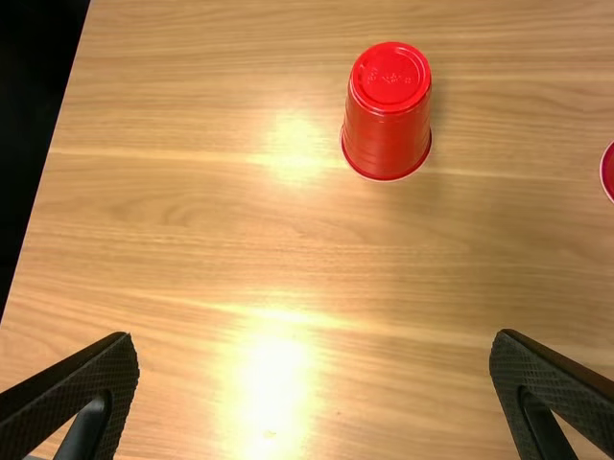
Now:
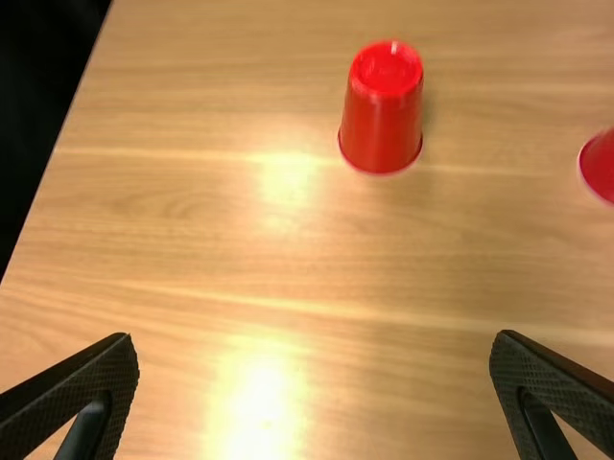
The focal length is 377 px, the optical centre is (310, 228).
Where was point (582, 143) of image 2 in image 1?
[607, 144]
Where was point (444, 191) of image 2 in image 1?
[453, 197]
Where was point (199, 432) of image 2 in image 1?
[206, 439]
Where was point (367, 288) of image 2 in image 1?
[370, 301]
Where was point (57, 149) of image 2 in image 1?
[52, 150]
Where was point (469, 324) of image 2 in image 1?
[473, 339]
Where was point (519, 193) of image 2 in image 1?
[534, 199]
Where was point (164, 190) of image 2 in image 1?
[162, 194]
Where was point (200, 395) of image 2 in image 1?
[205, 403]
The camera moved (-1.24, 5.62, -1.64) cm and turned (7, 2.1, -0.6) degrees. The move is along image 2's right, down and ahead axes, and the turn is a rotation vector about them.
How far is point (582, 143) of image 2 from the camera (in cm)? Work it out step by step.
Match in image 1: (607, 144)
Lens distortion: small
Without the rotation = (607, 144) rotated by (-7, -2.1, 0.6) degrees = (581, 196)
Shift in y = 196 - 143 = 53 px
Pixels from centre = 196 - 228 = -32 px
Depth = (focal length * move down - pixels from centre * move ahead) / shift = (377 * 5.62 - (-32) * (-1.64)) / 53 = (2118.74 - 52.48) / 53 = 2066.26 / 53 = 39.0 cm
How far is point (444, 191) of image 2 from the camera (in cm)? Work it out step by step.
Match in image 1: (453, 197)
Lens distortion: small
Without the rotation = (453, 197) rotated by (-7, -2.1, 0.6) degrees = (437, 245)
Shift in y = 245 - 191 = 54 px
Pixels from centre = 245 - 228 = 17 px
Depth = (focal length * move down - pixels from centre * move ahead) / shift = (377 * 5.62 - 17 * (-1.64)) / 54 = (2118.74 - (-27.88)) / 54 = 2146.62 / 54 = 39.8 cm
